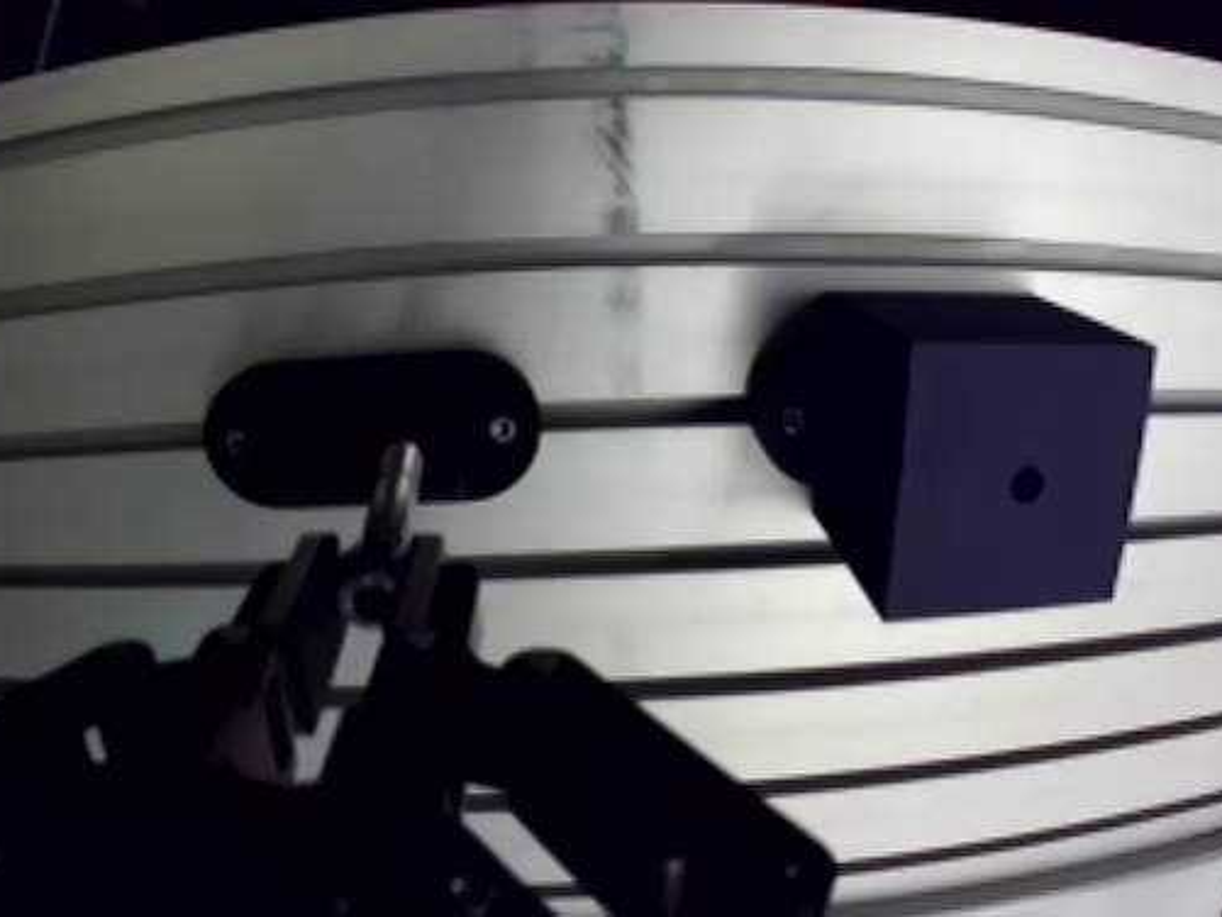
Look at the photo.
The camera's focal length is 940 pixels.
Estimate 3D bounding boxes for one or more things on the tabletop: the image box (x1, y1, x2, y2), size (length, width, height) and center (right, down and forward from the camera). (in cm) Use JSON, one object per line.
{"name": "black box with hole", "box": [749, 293, 1154, 619], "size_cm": [9.7, 7.6, 7.1], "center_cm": [9.4, -0.8, 25.7]}

